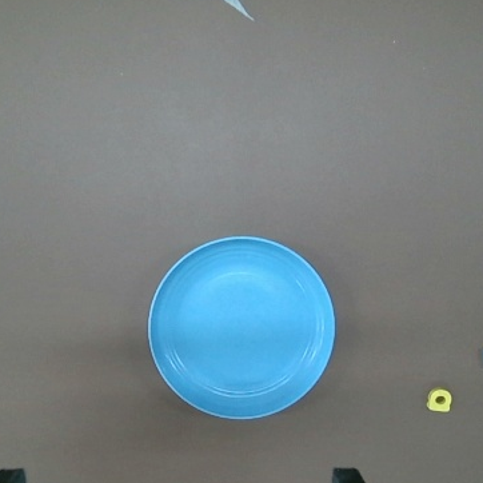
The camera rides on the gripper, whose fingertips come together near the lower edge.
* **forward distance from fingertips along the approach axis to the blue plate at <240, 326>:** 15.8 in
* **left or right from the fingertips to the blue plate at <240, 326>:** Right
